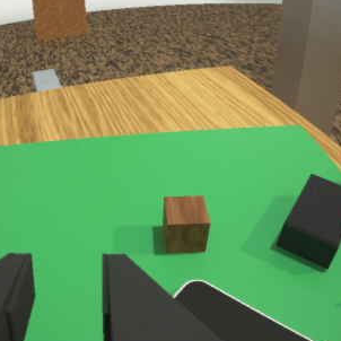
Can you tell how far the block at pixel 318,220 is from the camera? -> Roughly 229 millimetres from the viewpoint.
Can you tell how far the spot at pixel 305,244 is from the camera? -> Roughly 225 millimetres from the viewpoint.
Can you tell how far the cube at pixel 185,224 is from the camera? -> Roughly 218 millimetres from the viewpoint.
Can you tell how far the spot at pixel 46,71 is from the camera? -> Roughly 1544 millimetres from the viewpoint.
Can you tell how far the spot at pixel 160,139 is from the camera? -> Roughly 341 millimetres from the viewpoint.
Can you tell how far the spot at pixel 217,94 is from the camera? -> Roughly 429 millimetres from the viewpoint.
